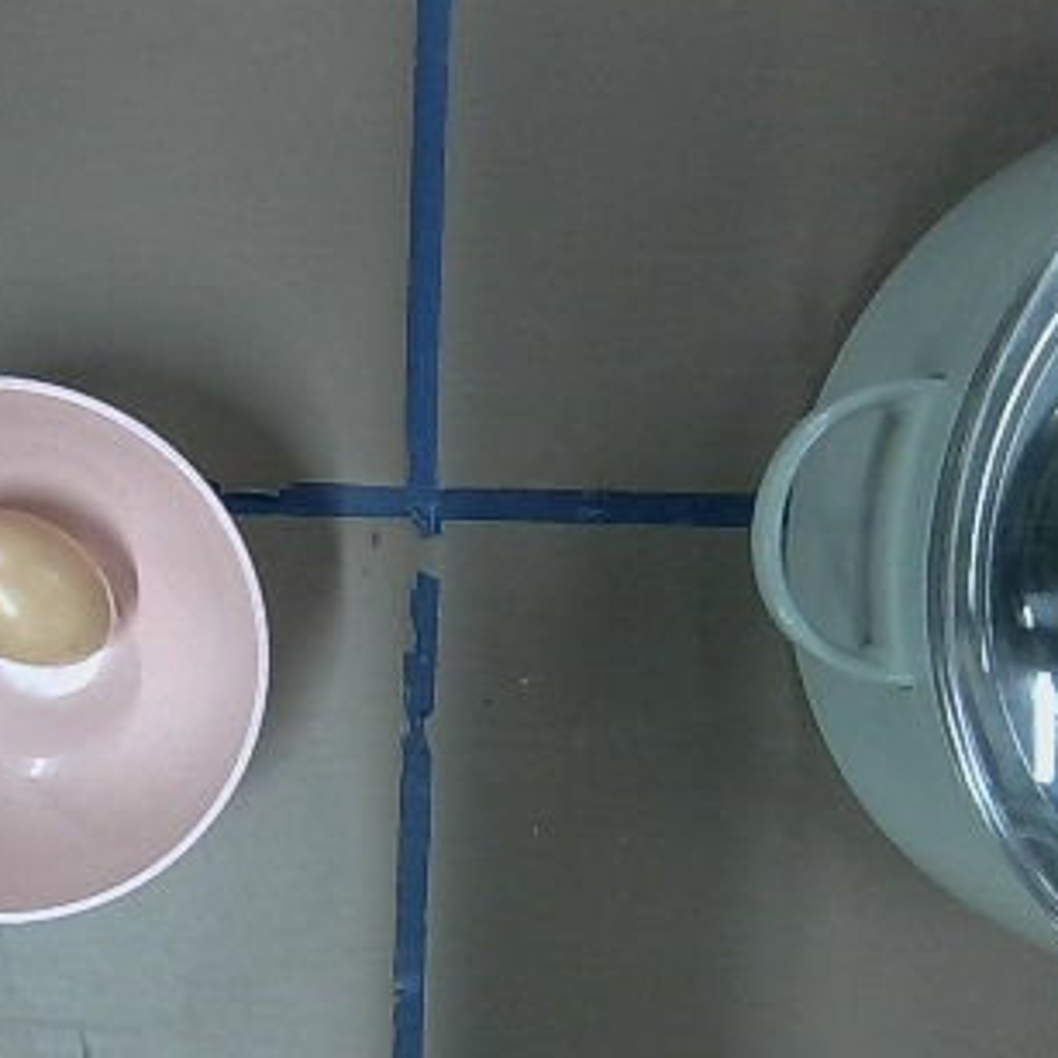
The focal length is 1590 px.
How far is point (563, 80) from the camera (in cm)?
47.2
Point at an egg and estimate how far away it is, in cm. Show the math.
Position in the image: (15, 587)
Opposite edges: (18, 511), (18, 659)
Span in pixels = 659 - 511 = 148 px
Actual span ≈ 4.3 cm
Distance = focal length * actual span / span in pixels = 1590 * 4.3 / 148 = 46.2 cm
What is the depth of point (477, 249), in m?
0.480
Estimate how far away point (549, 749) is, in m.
0.503
